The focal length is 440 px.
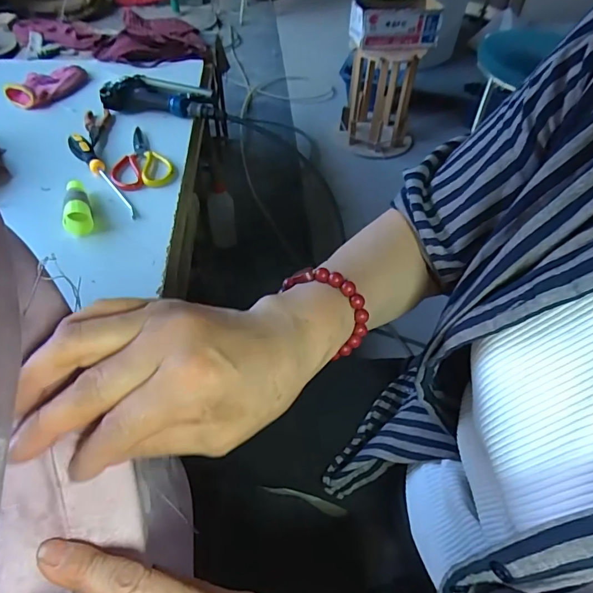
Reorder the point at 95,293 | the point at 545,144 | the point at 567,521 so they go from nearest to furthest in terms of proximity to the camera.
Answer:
1. the point at 567,521
2. the point at 545,144
3. the point at 95,293

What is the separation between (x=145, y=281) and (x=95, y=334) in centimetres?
42.5

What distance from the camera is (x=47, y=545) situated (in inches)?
7.25

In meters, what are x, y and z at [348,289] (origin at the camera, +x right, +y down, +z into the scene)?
(0.033, -0.004, 0.280)

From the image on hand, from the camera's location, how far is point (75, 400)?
7.20 inches

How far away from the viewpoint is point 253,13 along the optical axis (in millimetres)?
1998

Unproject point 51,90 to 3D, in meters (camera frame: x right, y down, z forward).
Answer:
(-0.478, -0.401, 0.866)

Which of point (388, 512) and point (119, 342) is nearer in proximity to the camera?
point (119, 342)

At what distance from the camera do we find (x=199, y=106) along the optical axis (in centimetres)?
84.3

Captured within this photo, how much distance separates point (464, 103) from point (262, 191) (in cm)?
80.7

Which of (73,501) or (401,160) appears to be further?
(401,160)

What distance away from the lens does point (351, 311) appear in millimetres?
281

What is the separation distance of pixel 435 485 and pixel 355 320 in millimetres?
163

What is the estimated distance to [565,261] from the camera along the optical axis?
20.7cm

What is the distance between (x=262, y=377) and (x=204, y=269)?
0.976 meters

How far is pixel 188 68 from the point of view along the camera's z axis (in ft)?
3.274

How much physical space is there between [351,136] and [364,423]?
1.273 meters

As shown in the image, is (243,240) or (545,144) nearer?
(545,144)

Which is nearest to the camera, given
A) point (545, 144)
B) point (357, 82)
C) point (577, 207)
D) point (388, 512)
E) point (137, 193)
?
point (577, 207)

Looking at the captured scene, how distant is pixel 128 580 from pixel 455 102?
172.2 centimetres

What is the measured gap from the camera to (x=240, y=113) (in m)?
1.598

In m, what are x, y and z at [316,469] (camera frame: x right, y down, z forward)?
(0.023, 0.200, 0.504)

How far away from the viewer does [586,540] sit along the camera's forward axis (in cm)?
17.2
